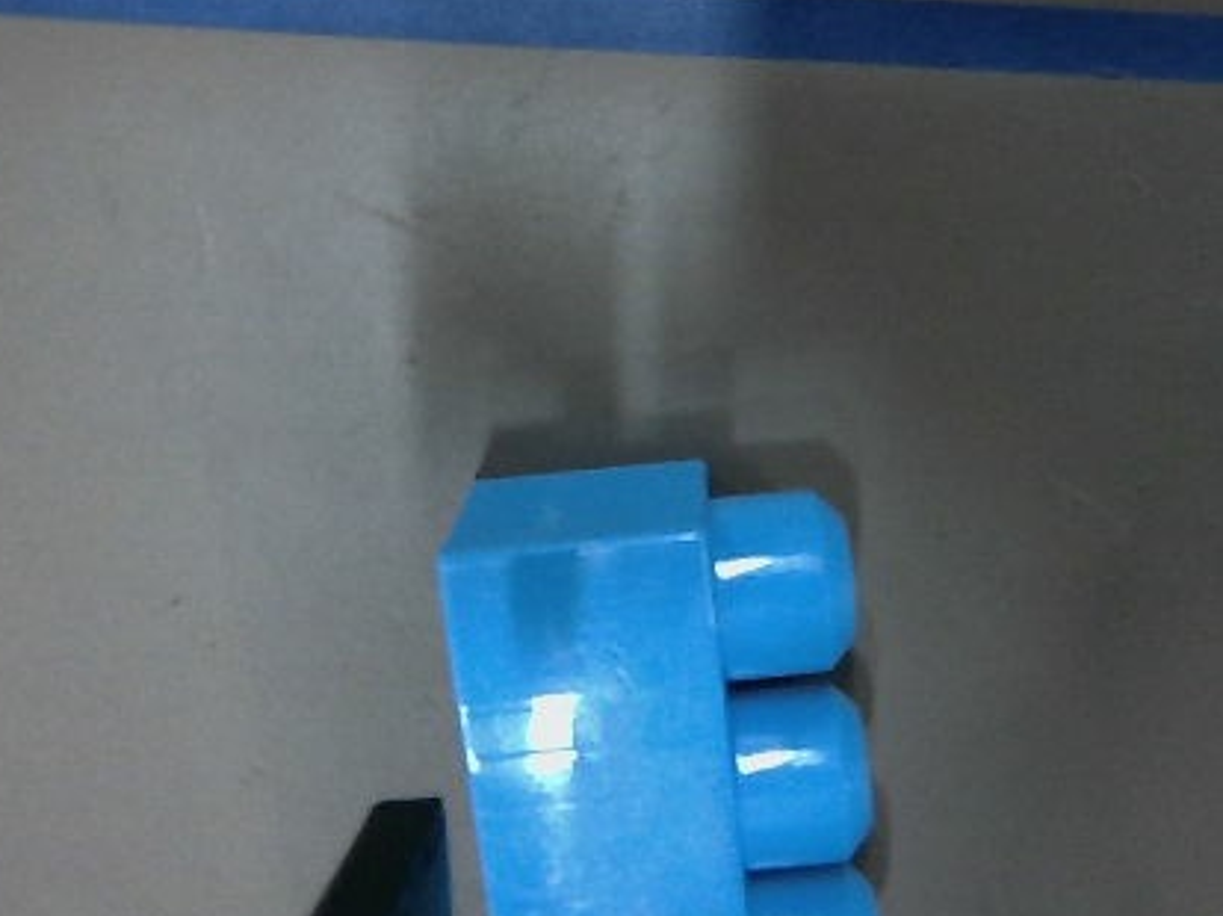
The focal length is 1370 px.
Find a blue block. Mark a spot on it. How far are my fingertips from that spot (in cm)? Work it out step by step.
Where the fingertips would meet: at (873, 813), depth ~ 16.0 cm
Blue block: at (672, 802), depth ~ 19.2 cm
Ahead = object depth - fingertip depth = 19.2 - 16.0 = 3.2 cm
Right of the fingertips ~ -2.6 cm
Down from the fingertips ~ 1.0 cm
Total distance = sqrt(ahead**2 + right**2 + down**2) = sqrt(3.2**2 + (-2.6)**2 + 1.0**2) = 4.2 cm
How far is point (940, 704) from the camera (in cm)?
22.5
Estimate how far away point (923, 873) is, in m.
0.232
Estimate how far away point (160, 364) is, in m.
0.208
